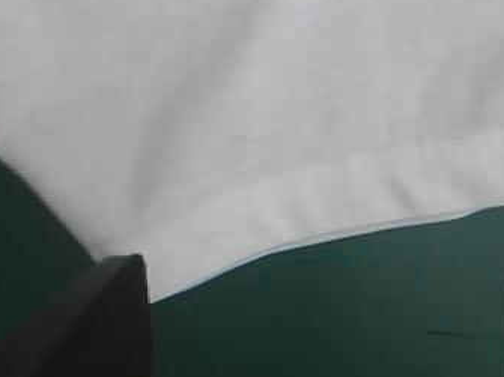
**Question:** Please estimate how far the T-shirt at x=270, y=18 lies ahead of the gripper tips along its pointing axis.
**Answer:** Approximately 0.124 meters.

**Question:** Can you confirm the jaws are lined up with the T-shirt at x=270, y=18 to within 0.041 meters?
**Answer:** Yes.

